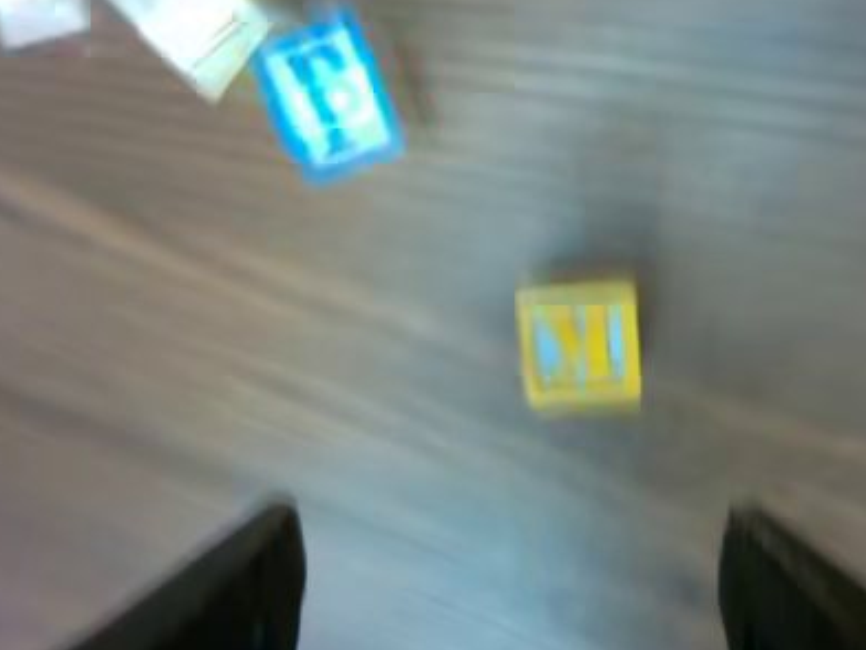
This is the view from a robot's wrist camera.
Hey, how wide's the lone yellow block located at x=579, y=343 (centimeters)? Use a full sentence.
The width of the lone yellow block located at x=579, y=343 is 3.2 centimeters.
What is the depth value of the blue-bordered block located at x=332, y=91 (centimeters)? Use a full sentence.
The camera is separated from the blue-bordered block located at x=332, y=91 by 19.7 centimeters.
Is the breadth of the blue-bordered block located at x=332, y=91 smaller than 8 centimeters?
Yes
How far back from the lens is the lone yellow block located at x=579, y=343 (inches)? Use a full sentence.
From the viewpoint of this photo, the lone yellow block located at x=579, y=343 is 7.6 inches away.
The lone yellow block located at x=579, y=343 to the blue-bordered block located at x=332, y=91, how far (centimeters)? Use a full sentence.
The vector from the lone yellow block located at x=579, y=343 to the blue-bordered block located at x=332, y=91 has a length of 9.6 centimeters.
